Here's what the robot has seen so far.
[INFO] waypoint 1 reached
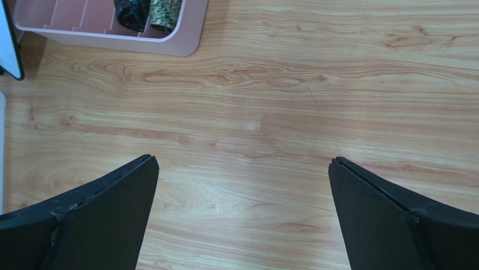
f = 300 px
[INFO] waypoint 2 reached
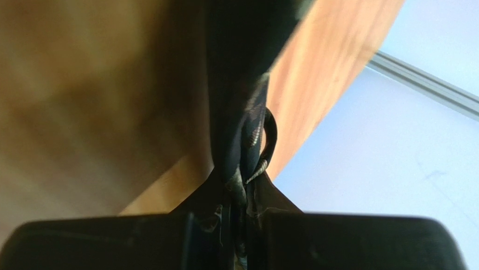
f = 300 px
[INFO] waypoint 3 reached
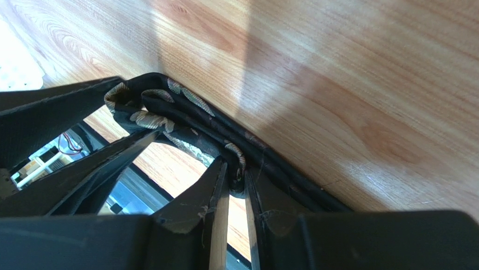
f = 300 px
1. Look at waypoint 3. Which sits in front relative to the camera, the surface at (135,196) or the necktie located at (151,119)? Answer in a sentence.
Looking at the surface at (135,196) and the necktie located at (151,119), the camera sits closer to the necktie located at (151,119).
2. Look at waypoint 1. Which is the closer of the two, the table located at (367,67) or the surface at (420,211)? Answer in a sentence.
For the table located at (367,67) versus the surface at (420,211), closer to the camera is the surface at (420,211).
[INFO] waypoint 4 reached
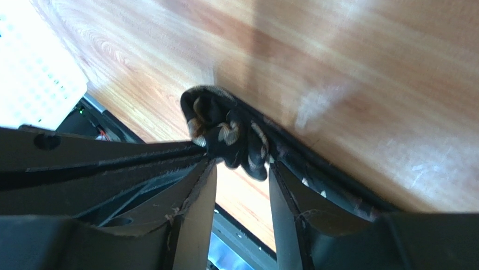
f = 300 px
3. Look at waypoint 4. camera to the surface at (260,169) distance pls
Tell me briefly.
The depth at the surface at (260,169) is 6.5 inches.
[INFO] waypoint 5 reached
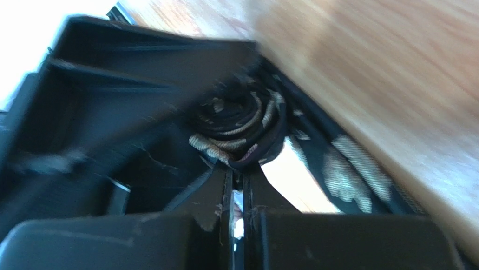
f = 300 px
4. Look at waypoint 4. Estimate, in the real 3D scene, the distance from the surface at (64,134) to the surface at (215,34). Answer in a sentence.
As the crow flies, the surface at (64,134) to the surface at (215,34) is 3.2 inches.
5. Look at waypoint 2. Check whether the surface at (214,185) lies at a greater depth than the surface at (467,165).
No.
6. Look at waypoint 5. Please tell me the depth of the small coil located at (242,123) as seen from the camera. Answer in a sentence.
From where the picture was taken, the small coil located at (242,123) is about 5.2 inches away.
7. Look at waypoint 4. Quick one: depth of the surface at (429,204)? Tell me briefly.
The surface at (429,204) is at a depth of 4.6 inches.
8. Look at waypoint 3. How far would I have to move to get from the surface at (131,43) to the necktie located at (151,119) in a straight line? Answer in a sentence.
Measured in 3D, the distance from the surface at (131,43) to the necktie located at (151,119) is 1.7 inches.
